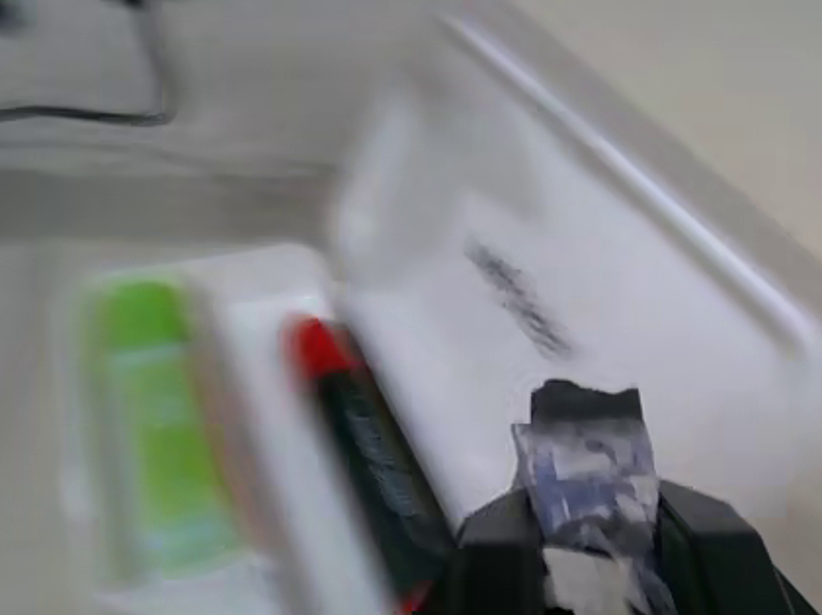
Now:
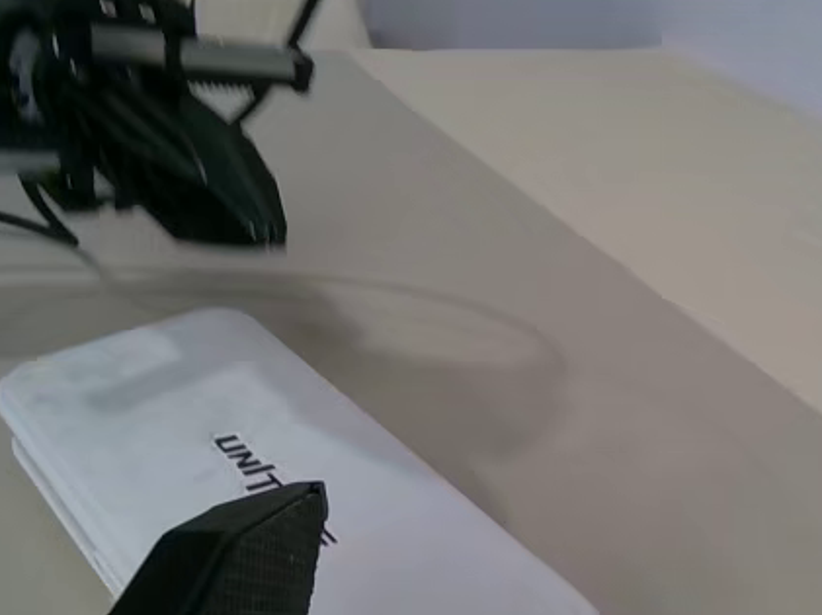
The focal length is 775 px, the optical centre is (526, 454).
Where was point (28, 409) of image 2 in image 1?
moved
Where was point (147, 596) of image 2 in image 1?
on the gripper
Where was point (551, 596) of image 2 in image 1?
hidden
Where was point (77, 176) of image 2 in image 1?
moved
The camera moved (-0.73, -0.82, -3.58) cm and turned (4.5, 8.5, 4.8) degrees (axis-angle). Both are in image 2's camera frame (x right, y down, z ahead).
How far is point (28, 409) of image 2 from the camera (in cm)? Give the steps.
Same point in image 1: it moved, so can't triangulate
Estimated depth ≈ 23.5 cm
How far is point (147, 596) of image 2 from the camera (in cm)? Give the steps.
Same point in image 1: it moves with the camera, so can't triangulate
Estimated depth ≈ 6.7 cm
